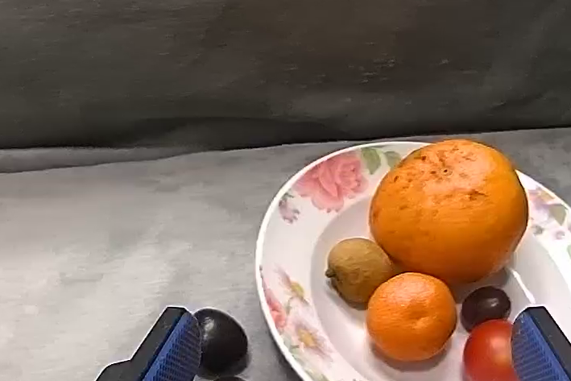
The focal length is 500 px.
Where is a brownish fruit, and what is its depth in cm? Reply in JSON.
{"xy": [361, 269], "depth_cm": 21.2}
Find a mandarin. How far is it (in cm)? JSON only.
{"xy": [411, 316], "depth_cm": 18.8}
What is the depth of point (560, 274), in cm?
24.2
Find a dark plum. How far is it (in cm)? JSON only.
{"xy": [483, 306], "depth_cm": 21.3}
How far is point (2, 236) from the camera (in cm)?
20.6
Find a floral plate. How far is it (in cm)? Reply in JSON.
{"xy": [284, 210], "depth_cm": 22.3}
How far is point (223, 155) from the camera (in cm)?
28.6
